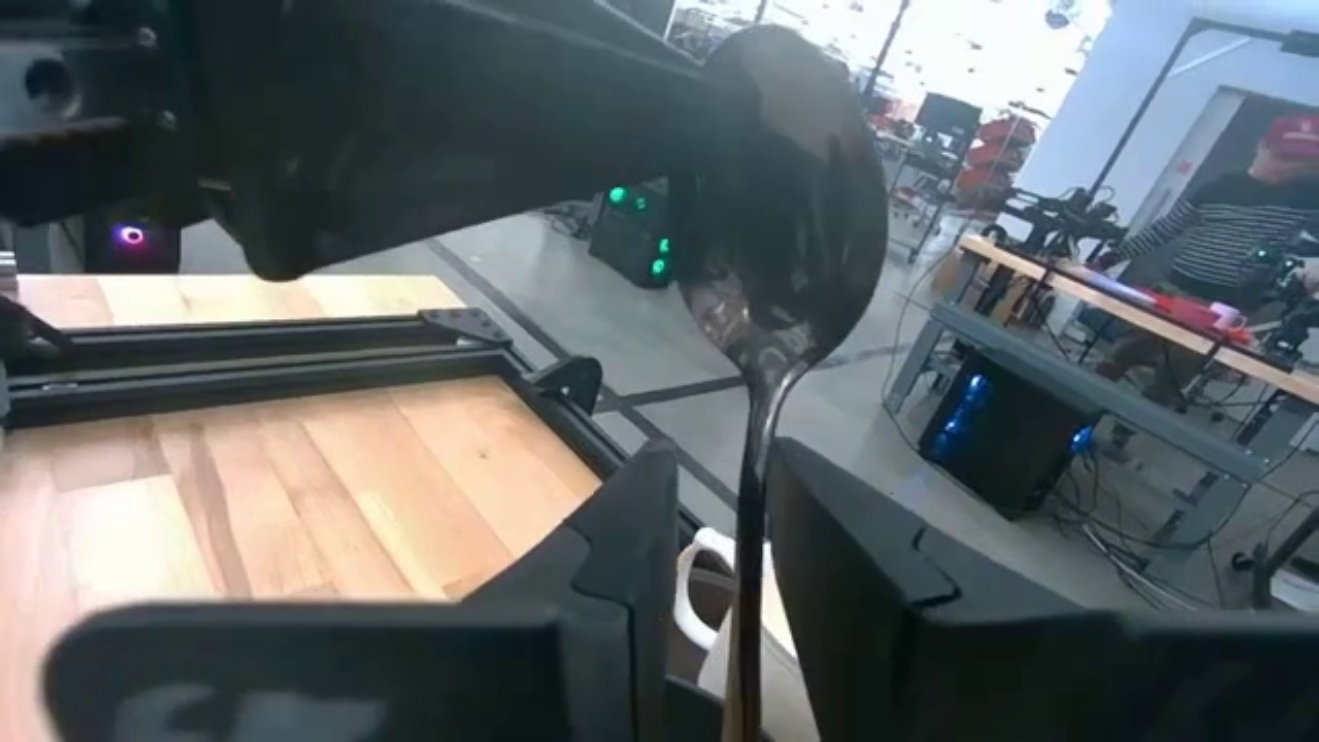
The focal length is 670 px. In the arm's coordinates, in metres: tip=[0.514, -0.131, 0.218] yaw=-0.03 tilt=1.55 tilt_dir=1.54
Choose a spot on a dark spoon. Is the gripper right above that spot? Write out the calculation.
Dark spoon: pixel (794, 186)
Going straight down, the gripper lands: below the image
Gap right in the image ~ -0.002 m
Gap up in the image ~ 0.021 m
Image right, in the arm's axes = (cos(yaw), sin(yaw)) = (cos(-0.03), sin(-0.03)) = (1.000, -0.030)
Image up, in the arm's axes = (-sin(yaw), cos(yaw)) = (0.030, 1.000)
Move = gap right * image right + gap up * image up = -0.002 * (1.000, -0.030) + 0.021 * (0.030, 1.000) = (-0.001, 0.021) m
Target = tip + move = (0.514, -0.131) + (-0.001, 0.021) = (0.513, -0.110) m
Length of the move = sqrt((-0.001)**2 + 0.021**2) = 0.021 m
Lined up (within 0.02 m)? 0.021 >= 0.02, so no
